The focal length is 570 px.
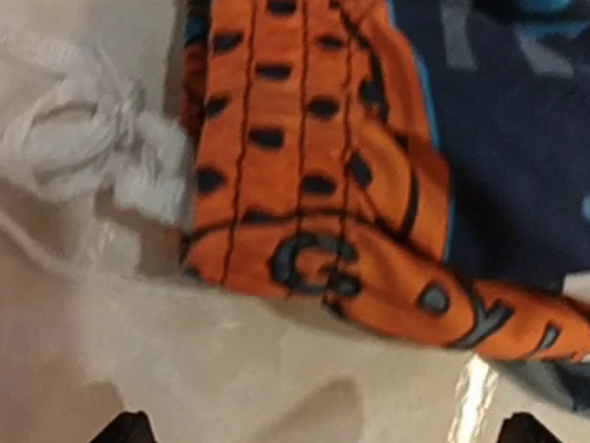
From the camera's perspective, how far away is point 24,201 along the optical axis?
0.118 meters

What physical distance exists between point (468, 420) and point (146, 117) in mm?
122

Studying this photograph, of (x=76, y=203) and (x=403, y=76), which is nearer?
(x=403, y=76)

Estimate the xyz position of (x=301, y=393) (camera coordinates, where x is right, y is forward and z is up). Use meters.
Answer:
(0.001, 0.139, -0.043)

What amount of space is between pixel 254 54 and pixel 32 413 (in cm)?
9.4

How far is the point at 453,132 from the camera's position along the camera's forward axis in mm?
99

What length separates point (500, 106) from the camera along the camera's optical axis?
0.327 ft

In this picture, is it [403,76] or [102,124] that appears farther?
[102,124]

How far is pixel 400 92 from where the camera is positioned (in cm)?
10.0

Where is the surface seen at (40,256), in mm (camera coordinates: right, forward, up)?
(-57, 119, -9)

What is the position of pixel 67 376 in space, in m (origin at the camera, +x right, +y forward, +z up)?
(-0.052, 0.120, -0.036)

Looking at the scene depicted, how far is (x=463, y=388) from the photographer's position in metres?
0.155

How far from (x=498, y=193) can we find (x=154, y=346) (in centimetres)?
8.2

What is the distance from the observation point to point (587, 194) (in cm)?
10.1

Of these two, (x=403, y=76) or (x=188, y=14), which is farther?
(x=188, y=14)

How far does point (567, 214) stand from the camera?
10.1 cm

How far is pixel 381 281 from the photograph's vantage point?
0.102m

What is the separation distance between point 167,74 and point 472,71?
70 millimetres

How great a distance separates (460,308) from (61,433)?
3.66 inches

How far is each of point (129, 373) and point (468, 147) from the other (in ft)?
0.291

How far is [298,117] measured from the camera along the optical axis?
0.098m
